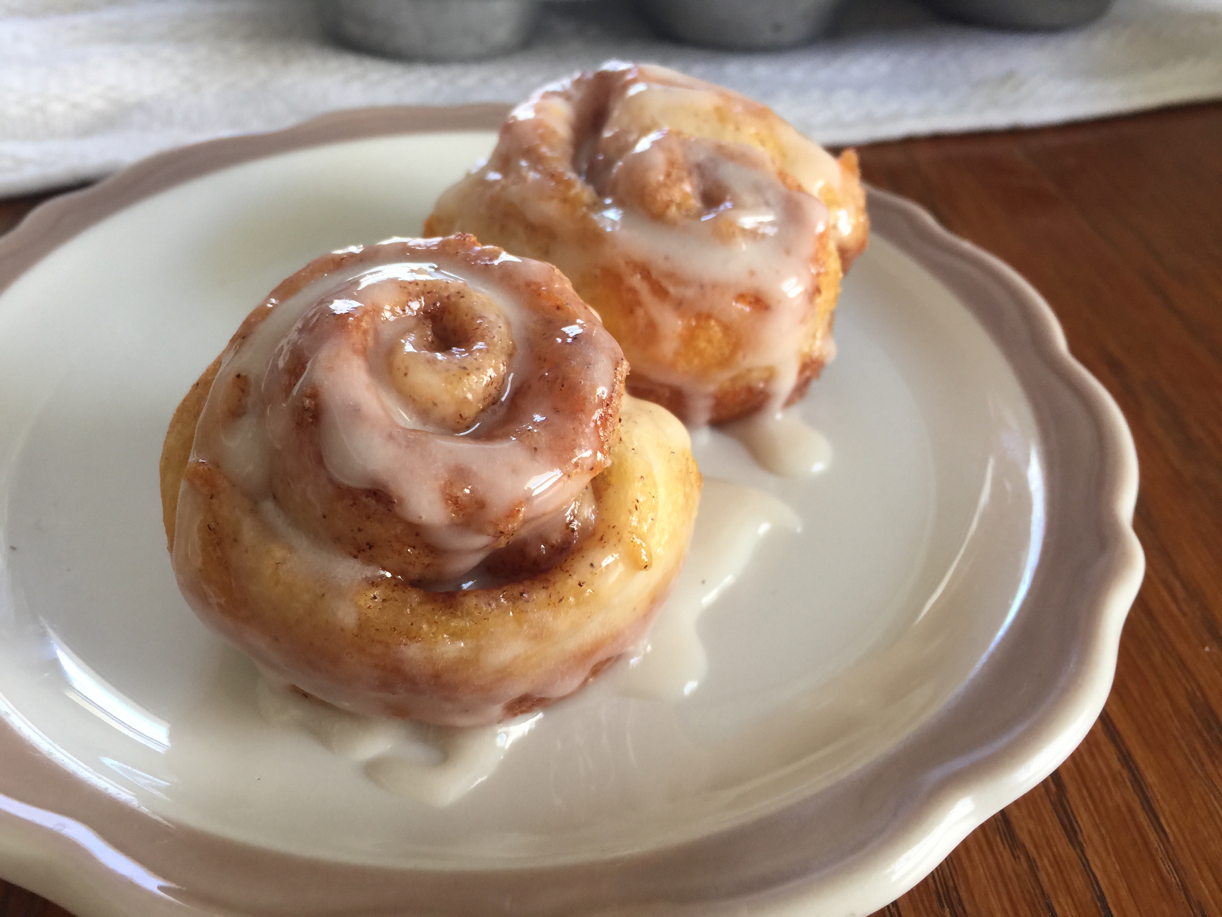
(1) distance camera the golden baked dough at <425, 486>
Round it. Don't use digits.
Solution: seventeen centimetres
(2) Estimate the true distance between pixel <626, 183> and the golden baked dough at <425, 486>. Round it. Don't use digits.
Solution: eight centimetres
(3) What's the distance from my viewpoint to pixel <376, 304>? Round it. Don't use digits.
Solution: eighteen centimetres
